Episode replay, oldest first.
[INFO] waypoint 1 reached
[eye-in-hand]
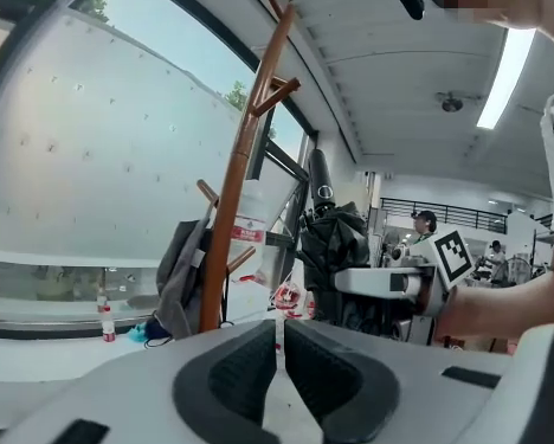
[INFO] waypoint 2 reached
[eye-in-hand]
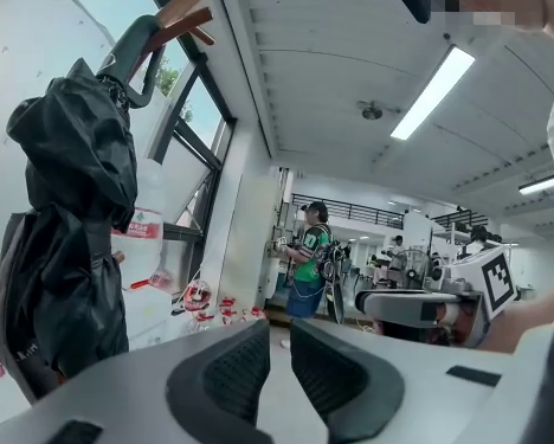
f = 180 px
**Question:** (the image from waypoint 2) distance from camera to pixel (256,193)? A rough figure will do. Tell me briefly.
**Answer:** Around 1.8 m.

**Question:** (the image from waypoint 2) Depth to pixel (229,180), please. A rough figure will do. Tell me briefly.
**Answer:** Looks like 1.9 m.

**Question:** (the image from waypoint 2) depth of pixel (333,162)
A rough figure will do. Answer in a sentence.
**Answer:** Pixel (333,162) sits about 3.2 m away.

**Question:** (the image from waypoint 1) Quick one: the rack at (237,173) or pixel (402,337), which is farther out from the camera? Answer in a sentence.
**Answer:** My answer is the rack at (237,173).

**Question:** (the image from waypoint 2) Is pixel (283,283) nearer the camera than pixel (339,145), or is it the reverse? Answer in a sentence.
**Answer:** I'd say pixel (339,145).

